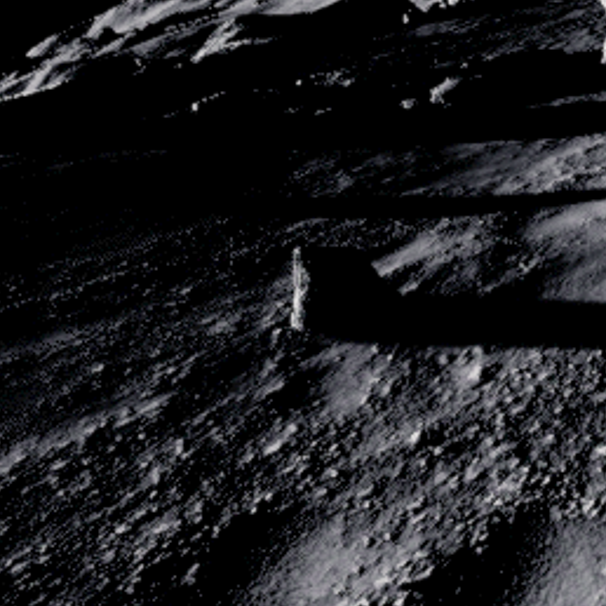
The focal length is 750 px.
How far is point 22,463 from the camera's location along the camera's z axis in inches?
171

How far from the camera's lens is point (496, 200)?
687cm

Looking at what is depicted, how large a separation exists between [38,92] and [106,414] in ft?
71.3

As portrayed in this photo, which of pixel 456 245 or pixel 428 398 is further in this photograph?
pixel 456 245

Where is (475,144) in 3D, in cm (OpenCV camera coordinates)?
(225, -204, 954)

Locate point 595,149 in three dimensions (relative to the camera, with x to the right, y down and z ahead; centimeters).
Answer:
(319, -169, 779)

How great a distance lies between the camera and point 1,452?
4531 mm

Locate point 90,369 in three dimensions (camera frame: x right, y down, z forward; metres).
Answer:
(-1.32, 0.45, 5.35)

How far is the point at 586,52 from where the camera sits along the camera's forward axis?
14946mm

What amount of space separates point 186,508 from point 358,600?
115 cm

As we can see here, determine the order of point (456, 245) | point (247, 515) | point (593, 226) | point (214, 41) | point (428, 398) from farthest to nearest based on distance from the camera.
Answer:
point (214, 41) → point (456, 245) → point (593, 226) → point (428, 398) → point (247, 515)

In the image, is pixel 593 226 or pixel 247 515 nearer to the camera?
pixel 247 515

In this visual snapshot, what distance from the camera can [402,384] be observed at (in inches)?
156

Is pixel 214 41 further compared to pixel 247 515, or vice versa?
pixel 214 41

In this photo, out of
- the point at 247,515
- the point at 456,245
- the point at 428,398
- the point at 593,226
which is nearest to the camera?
the point at 247,515

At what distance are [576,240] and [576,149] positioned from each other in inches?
135

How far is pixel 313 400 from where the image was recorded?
4.12 metres

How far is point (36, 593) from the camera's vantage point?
10.6ft

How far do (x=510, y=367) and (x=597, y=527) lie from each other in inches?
53.0

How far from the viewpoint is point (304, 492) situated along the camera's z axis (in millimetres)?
3327

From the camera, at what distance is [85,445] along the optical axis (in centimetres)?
436

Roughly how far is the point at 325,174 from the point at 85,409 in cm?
563

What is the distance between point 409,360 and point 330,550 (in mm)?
1525
